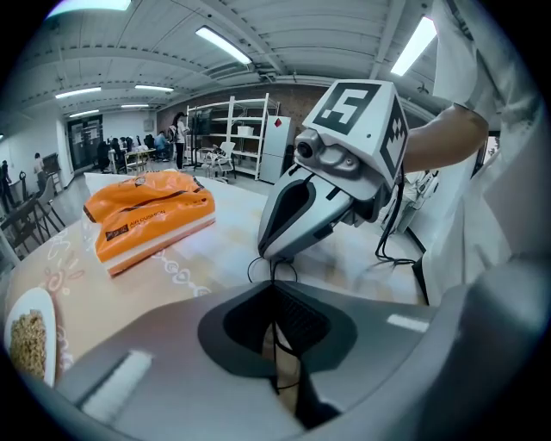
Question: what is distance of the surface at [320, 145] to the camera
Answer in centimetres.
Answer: 11 centimetres

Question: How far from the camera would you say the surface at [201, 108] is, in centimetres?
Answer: 287 centimetres

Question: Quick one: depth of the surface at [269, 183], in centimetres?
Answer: 310 centimetres

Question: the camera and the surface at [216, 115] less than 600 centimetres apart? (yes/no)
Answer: yes

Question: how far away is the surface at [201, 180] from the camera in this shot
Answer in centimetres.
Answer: 36 centimetres

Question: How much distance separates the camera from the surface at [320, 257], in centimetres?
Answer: 17 centimetres

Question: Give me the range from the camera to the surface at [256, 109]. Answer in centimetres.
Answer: 283 centimetres

